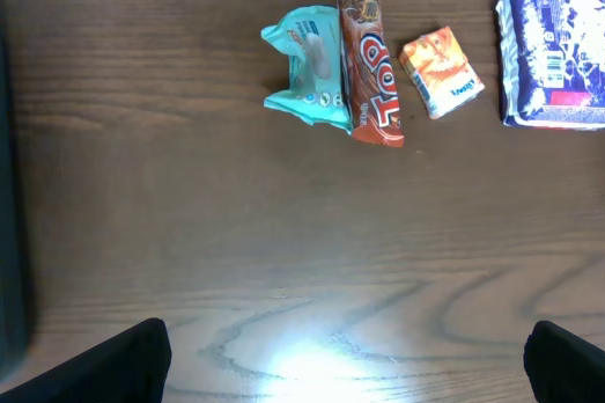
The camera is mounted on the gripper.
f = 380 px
Please tell me the depth of the red-brown candy bar as seen from the camera.
=> 33.7cm
Move the jaws to point at the purple box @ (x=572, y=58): how far each way?
=> right by 20.2cm, then up by 4.7cm
fingertips—the teal packet distance?
=> 28.3cm
In this wrist-cam shot, is the small orange pack on the left or the right side of the fingers?
=> right
How far should you strafe to line up with the red-brown candy bar?
=> right by 2.3cm
